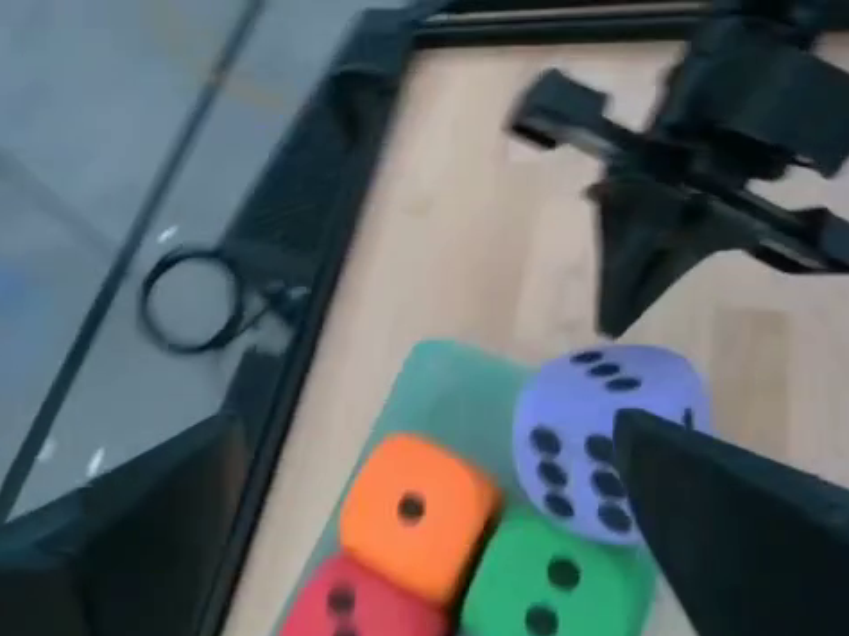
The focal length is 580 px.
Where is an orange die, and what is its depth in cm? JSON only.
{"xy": [423, 500], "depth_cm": 33.6}
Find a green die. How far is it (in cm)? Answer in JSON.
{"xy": [561, 588], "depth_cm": 29.8}
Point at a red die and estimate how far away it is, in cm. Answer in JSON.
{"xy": [351, 610], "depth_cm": 32.1}
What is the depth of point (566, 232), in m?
0.477
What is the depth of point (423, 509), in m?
0.334
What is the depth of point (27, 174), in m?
2.192
